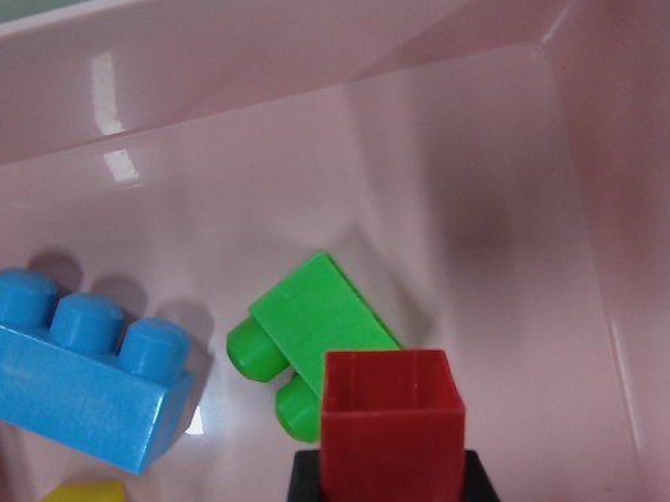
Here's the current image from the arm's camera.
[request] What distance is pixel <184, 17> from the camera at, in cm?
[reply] Roughly 18.7 cm.
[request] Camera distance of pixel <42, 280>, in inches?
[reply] Roughly 10.3 in.
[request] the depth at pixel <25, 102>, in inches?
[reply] Roughly 8.7 in.
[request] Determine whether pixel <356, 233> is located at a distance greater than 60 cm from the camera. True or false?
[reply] False.
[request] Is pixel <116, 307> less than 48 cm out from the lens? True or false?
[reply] True.
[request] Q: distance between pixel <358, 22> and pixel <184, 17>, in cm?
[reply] Roughly 6.2 cm.
